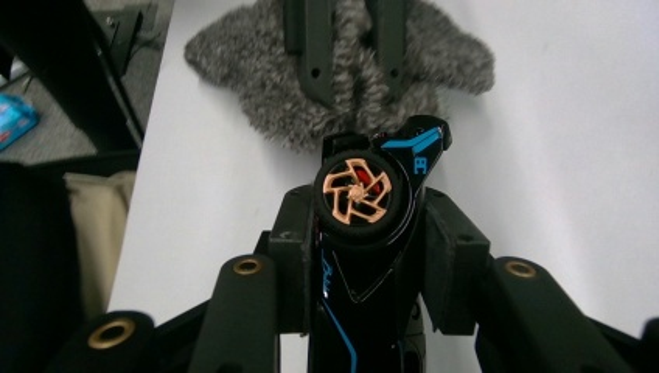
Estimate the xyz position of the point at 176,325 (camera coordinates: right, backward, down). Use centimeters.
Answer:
(-2.8, -6.2, 2.6)

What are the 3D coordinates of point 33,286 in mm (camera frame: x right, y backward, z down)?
(-184, -208, 63)

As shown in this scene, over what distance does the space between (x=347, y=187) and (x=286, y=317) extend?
3.3 cm

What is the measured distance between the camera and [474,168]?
0.611 ft

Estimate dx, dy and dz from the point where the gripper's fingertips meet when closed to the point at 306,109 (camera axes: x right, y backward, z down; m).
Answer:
(-0.017, -0.009, -0.034)

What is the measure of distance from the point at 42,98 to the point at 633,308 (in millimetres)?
1436

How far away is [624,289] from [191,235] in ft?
0.689

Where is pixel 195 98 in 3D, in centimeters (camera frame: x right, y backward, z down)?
(-8.3, -20.7, -5.4)

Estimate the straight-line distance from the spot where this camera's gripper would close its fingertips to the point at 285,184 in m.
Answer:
0.078

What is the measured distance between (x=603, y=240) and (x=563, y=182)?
34 mm

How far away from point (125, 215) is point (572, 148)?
321 mm

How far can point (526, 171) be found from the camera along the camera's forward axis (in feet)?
0.608

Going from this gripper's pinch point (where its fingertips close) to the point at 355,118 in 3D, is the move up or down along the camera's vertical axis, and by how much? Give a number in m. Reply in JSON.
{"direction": "up", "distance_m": 0.030}

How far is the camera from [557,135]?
19.5 cm

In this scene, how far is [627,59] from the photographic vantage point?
22.1 cm

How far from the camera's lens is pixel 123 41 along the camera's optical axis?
114.9 cm

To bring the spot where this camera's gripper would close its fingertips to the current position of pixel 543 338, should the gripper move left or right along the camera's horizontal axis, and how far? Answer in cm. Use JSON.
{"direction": "right", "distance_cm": 2.3}

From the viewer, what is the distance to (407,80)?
130 millimetres

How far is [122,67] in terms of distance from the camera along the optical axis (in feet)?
3.605

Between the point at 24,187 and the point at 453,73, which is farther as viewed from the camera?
the point at 24,187

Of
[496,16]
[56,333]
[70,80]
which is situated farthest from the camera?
[70,80]

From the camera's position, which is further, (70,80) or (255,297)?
(70,80)

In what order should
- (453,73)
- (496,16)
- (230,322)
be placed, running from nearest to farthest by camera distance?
(230,322) → (453,73) → (496,16)

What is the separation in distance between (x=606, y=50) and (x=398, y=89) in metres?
0.201

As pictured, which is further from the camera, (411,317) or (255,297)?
(411,317)

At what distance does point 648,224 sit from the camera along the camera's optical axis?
0.564ft

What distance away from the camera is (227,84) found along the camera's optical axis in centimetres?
20.8
